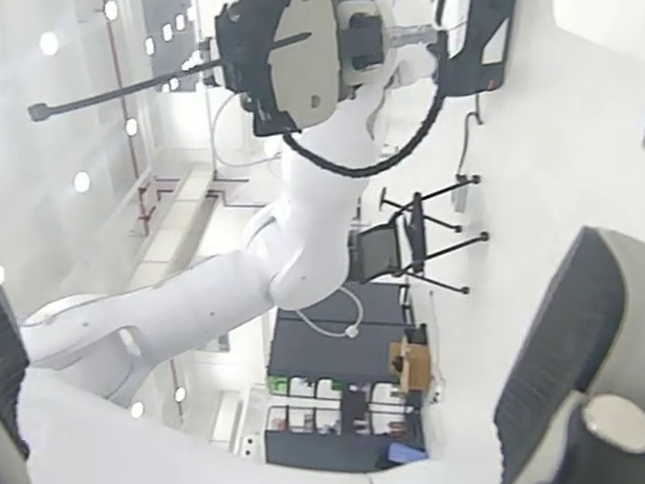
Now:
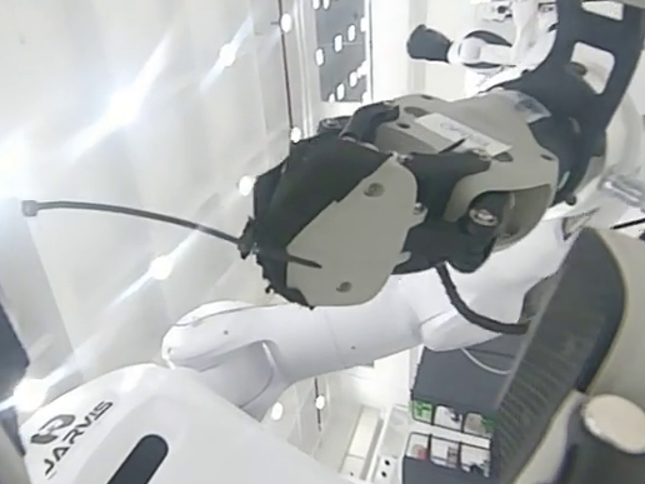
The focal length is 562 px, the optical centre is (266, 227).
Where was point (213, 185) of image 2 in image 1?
[45, 184]
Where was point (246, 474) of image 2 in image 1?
[117, 459]
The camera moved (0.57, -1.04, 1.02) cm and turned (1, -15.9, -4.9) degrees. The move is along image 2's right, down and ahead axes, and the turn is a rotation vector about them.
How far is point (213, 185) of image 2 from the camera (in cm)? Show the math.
In image 1: (45, 184)
Lens distortion: small
Without the rotation = (45, 184) rotated by (-1, 15.9, 4.9) degrees = (215, 185)
Parallax in x = 215 - 213 = 2 px, too small to triangulate
Depth ≈ 766.2 cm
